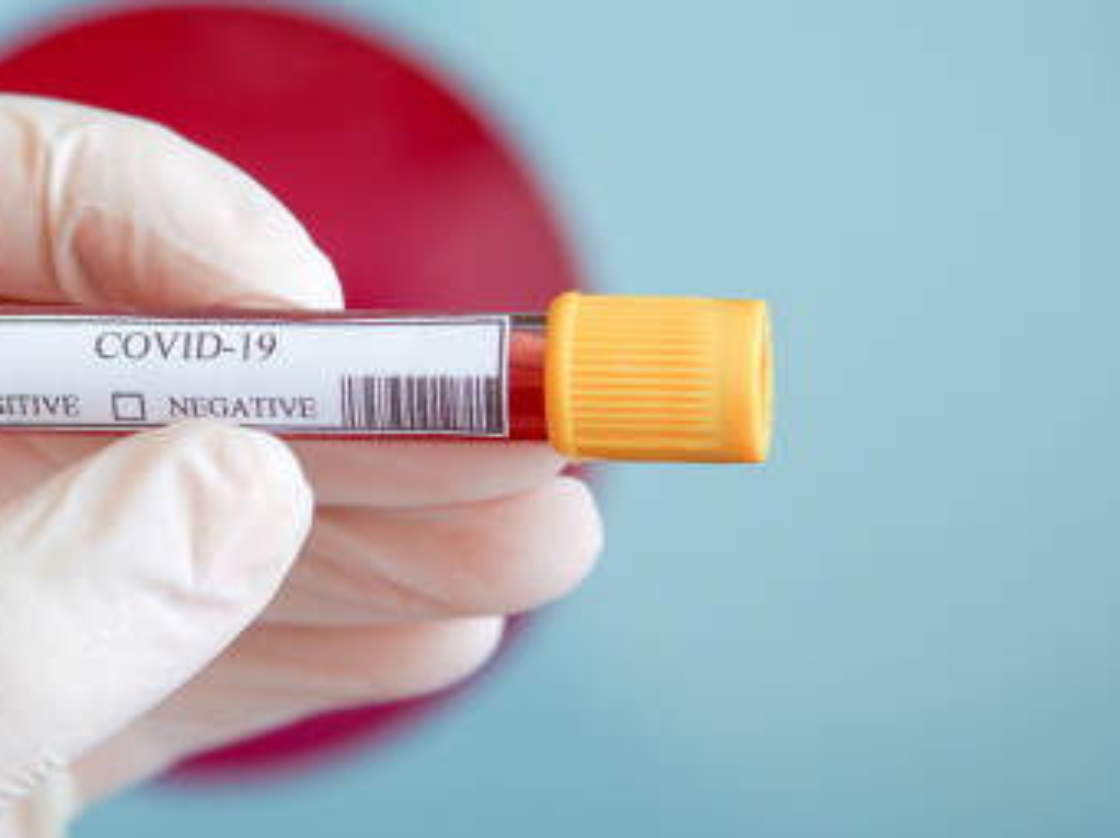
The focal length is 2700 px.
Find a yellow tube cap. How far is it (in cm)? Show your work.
Location: (658, 379)
Edges: (543, 372), (770, 386)
Span in the image = √((770 - 543)² + (386 - 372)²) = 227 px
True span ≈ 2.1 cm
Distance from the camera = focal length × true span / span in the image = 2700 × 2.1 / 227 = 25.0 cm
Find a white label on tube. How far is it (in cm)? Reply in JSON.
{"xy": [188, 372], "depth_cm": 25.7}
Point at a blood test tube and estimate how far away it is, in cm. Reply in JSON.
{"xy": [244, 372], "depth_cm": 25.6}
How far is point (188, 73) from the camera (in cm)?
36.1
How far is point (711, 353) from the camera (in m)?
0.243
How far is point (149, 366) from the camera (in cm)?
25.7
